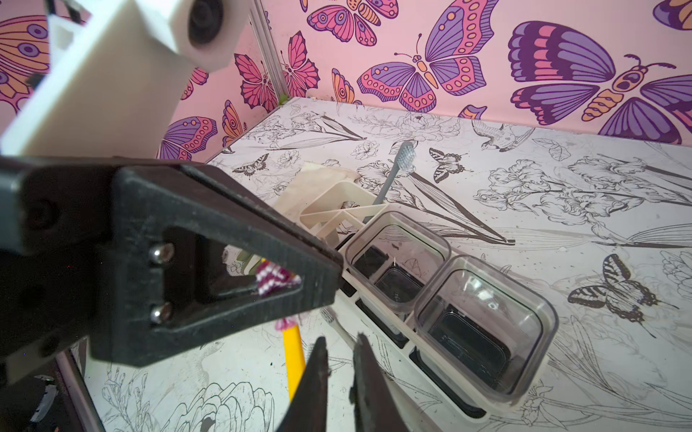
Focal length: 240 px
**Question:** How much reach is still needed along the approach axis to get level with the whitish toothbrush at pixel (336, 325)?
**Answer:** 14.3 centimeters along the approach axis.

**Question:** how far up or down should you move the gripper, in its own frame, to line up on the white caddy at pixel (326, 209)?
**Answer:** Shift 3.8 centimeters down.

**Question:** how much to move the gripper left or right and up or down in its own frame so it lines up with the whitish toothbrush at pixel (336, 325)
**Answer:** You'd move 0.6 centimeters left and 15.7 centimeters down.

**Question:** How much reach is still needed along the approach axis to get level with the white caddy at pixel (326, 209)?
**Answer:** 19.7 centimeters along the approach axis.

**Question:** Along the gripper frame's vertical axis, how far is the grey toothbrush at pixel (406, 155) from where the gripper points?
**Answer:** It's 3.6 centimeters up.

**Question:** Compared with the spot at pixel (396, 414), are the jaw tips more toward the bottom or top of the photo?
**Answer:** The jaw tips are closer to the top edge than the spot at pixel (396, 414).

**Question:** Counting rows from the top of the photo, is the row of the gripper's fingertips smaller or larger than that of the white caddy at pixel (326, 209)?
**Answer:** The row number is larger for the gripper's fingertips.

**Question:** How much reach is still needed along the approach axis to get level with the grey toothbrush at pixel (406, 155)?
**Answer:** 13.9 centimeters along the approach axis.

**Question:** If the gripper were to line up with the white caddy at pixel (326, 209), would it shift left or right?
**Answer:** Left, that's it.

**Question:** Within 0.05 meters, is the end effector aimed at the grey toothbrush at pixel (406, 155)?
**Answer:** no

